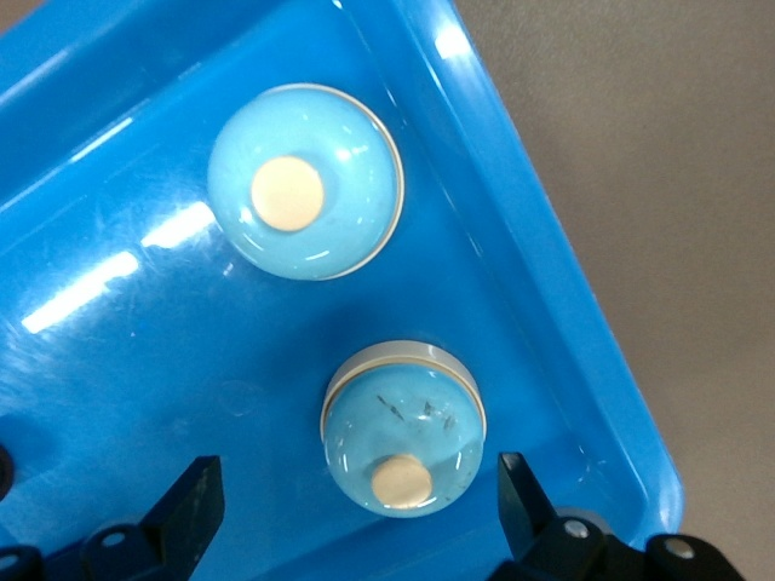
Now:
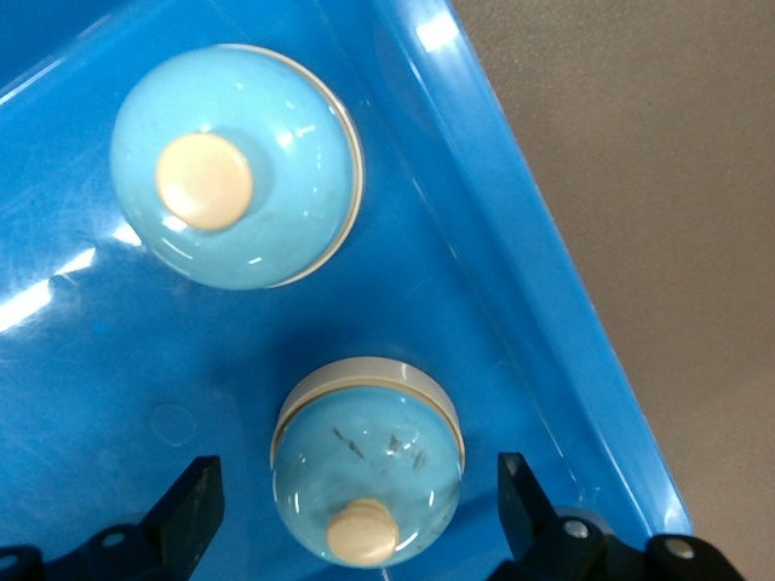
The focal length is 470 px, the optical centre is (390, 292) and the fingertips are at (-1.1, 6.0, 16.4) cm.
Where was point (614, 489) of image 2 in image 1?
[618, 463]
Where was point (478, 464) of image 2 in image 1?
[497, 435]
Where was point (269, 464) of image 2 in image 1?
[320, 432]
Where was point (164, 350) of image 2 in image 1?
[233, 332]
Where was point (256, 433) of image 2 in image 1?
[306, 406]
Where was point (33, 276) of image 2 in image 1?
[129, 269]
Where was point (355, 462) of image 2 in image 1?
[396, 422]
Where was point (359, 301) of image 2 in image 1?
[396, 292]
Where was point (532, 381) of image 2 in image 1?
[543, 362]
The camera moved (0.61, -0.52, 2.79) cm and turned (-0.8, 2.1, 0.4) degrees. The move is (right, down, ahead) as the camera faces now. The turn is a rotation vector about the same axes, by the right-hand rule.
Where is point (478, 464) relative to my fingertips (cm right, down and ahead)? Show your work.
Same point in image 1: (497, 435)
Lens distortion: small
With the camera's turn undone = (497, 435) rotated by (0.8, -2.1, -0.4) degrees = (480, 426)
Disparity in y = 426 - 464 = -38 px
Pixels from centre = 426 - 292 = 134 px
Depth = (focal length * move down - pixels from centre * move ahead) / disparity = (470 * (-0.52) - 134 * 2.79) / (-38) = (-244.4 - 373.86) / (-38) = -618.26 / (-38) = 16.3 cm
Right of the camera = (x - centre x) * depth / focal length = (478 - 390) * 16.3 / 470 = 3.1 cm
Down from the camera = (y - centre y) * depth / focal length = (464 - 292) * 16.3 / 470 = 6.0 cm
Offset = (right, down, depth) - fingertips = (3.1, 6.0, 16.3) - (-1.1, 6.0, 16.4) = (4.2, 0.0, -0.1) cm
Is that point where the fingertips would close? maybe
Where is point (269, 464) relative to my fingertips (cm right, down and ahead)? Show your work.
Same point in image 1: (320, 432)
Lens distortion: small
With the camera's turn undone = (320, 432) rotated by (0.8, -2.1, -0.4) degrees = (304, 426)
Disparity in y = 426 - 464 = -38 px
Pixels from centre = 426 - 292 = 134 px
Depth = (focal length * move down - pixels from centre * move ahead) / disparity = (470 * (-0.52) - 134 * 2.79) / (-38) = (-244.4 - 373.86) / (-38) = -618.26 / (-38) = 16.3 cm
Right of the camera = (x - centre x) * depth / focal length = (269 - 390) * 16.3 / 470 = -4.2 cm
Down from the camera = (y - centre y) * depth / focal length = (464 - 292) * 16.3 / 470 = 6.0 cm
Offset = (right, down, depth) - fingertips = (-4.2, 6.0, 16.3) - (-1.1, 6.0, 16.4) = (-3.1, 0.0, -0.1) cm
Is that point where the fingertips would close? maybe
